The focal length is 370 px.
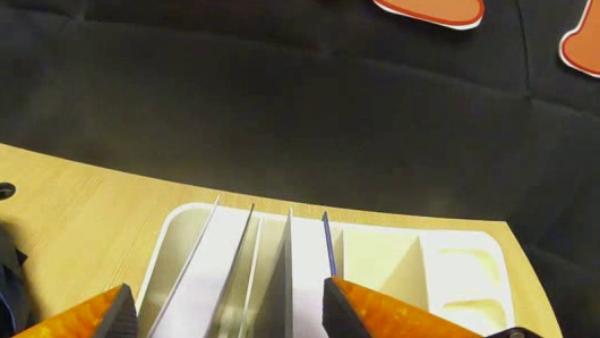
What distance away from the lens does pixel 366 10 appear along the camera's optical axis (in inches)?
15.51

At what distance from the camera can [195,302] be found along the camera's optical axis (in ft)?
0.644

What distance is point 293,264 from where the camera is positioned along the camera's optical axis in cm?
24.2

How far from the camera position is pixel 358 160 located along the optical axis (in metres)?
0.562

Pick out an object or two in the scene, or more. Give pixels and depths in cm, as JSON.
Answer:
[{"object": "white bookshelf", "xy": [460, 282], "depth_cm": 32.8}]

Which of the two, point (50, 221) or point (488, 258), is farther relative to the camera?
point (50, 221)

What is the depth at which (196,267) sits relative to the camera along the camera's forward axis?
0.221 meters

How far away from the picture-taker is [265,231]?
1.122 feet

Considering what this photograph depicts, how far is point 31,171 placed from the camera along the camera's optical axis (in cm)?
54.4

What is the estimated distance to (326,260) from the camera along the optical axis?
0.822 ft

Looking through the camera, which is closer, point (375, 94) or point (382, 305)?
point (382, 305)

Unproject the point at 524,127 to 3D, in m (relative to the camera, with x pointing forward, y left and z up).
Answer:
(0.513, -0.378, 0.061)

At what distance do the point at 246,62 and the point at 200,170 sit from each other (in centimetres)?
23.9

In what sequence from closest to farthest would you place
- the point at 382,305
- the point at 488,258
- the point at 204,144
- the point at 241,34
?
1. the point at 382,305
2. the point at 488,258
3. the point at 241,34
4. the point at 204,144

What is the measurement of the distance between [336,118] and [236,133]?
0.151 meters

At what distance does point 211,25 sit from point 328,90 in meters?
0.181

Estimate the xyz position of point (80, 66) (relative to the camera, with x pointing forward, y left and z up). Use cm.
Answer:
(44.9, 32.2, 17.2)

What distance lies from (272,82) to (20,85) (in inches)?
16.79
